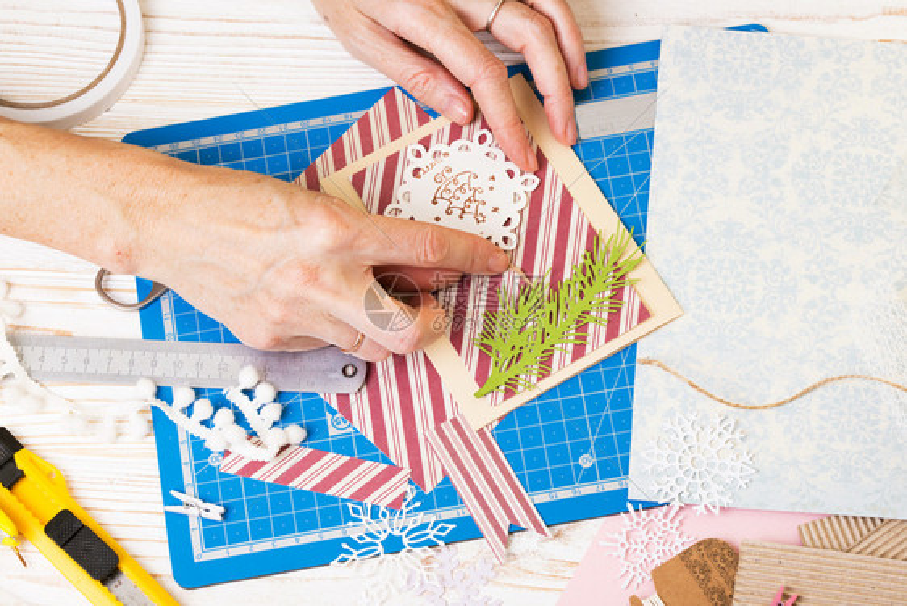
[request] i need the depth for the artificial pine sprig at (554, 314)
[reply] Roughly 48.2 centimeters
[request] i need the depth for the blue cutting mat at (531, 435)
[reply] Roughly 48.5 centimeters
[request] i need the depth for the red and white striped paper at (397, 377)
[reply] Roughly 48.9 centimeters
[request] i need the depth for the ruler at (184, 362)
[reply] Roughly 49.1 centimeters
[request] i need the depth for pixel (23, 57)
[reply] Roughly 49.4 centimeters
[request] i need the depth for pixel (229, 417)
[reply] Roughly 48.5 centimeters
